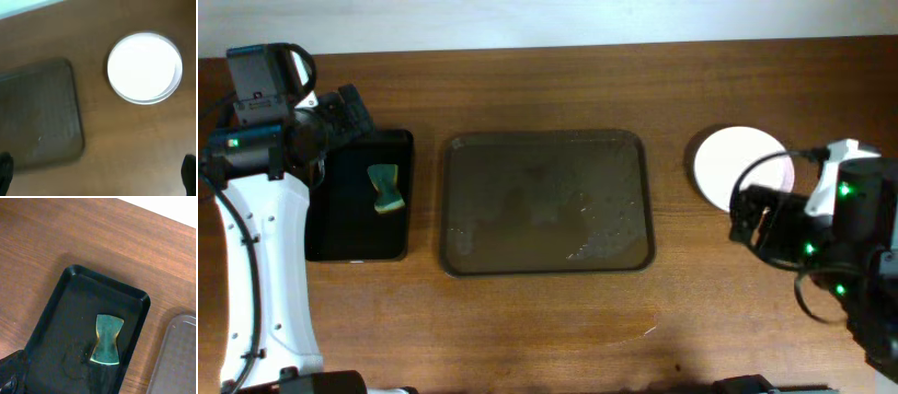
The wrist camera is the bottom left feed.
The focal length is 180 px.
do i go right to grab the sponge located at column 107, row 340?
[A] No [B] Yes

[A] No

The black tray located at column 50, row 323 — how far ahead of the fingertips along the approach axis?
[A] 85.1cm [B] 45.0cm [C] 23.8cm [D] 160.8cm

[C] 23.8cm

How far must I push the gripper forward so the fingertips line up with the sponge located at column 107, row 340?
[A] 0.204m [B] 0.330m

[A] 0.204m

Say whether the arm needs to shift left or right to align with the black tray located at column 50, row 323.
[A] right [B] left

[B] left

